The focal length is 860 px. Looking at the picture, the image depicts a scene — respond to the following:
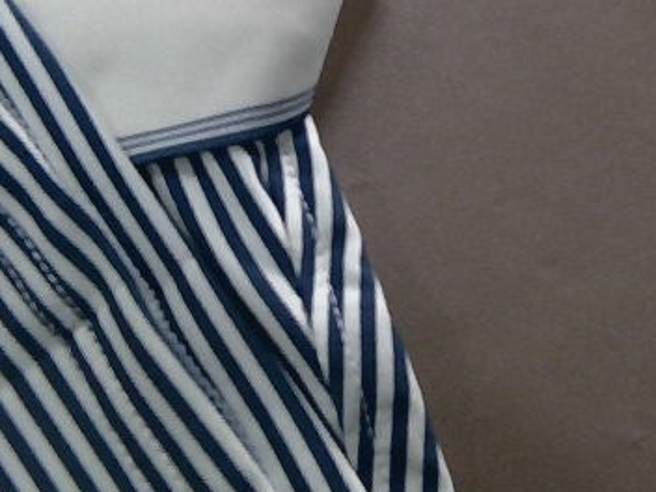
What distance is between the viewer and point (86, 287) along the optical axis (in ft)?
0.556

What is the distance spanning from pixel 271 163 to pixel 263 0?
0.032 m

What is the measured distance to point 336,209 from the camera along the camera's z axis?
16.8cm

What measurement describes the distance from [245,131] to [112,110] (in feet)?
0.090

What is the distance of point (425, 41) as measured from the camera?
177mm

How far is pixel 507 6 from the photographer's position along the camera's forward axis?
0.176 m

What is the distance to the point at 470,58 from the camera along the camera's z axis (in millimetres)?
175

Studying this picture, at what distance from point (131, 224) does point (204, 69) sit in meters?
0.034

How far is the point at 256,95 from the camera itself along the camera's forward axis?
169 millimetres

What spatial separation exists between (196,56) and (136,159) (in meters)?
0.023

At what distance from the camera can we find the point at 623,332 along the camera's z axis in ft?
0.533

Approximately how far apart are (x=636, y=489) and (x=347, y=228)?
0.072m

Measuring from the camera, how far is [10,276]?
171mm

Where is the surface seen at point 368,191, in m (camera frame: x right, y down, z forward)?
(0.008, -0.011, 0.173)

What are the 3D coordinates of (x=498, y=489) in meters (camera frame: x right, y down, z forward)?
(0.032, 0.045, 0.159)

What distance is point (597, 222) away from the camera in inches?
6.56

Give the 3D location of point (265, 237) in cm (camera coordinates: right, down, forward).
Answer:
(-1.2, -0.2, 16.6)
